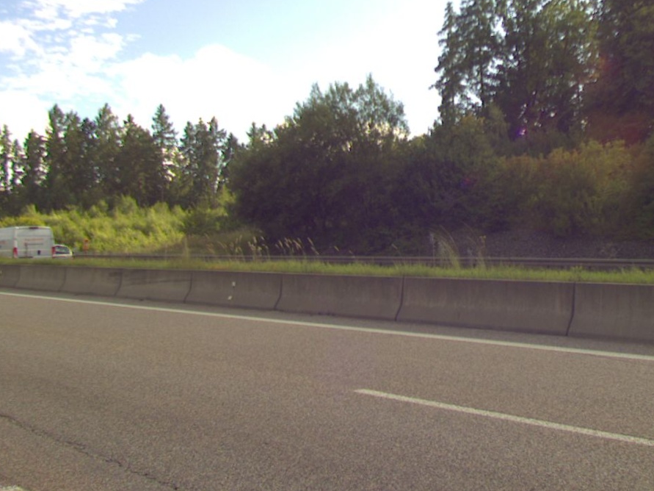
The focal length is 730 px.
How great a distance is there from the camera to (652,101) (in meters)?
62.4

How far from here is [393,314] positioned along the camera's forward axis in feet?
44.1

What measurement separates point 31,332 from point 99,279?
348 inches

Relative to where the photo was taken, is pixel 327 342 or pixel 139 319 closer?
pixel 327 342

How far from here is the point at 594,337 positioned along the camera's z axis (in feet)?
34.4

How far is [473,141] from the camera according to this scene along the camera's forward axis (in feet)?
224

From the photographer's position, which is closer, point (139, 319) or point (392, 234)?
point (139, 319)

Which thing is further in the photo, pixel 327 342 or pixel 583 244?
pixel 583 244

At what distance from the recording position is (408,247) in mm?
42982

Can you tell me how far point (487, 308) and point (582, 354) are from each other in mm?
2991

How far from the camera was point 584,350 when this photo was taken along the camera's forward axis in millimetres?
9487

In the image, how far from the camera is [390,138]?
1791 inches

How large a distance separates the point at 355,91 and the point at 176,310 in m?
32.6

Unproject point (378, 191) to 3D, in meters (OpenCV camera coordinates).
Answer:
(3.25, -3.30, 45.48)

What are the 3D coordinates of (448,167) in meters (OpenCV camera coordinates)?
(7.48, -4.59, 43.99)

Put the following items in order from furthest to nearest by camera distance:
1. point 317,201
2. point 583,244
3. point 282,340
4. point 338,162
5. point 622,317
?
1. point 317,201
2. point 338,162
3. point 583,244
4. point 282,340
5. point 622,317

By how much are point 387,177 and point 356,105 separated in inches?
199

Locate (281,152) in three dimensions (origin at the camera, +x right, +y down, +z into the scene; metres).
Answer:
(-2.87, -5.89, 47.94)

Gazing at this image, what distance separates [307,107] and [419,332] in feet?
115

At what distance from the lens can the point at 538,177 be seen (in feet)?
130

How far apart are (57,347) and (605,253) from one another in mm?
28903

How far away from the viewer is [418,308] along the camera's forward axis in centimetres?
1319

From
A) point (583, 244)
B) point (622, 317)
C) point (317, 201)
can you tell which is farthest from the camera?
point (317, 201)
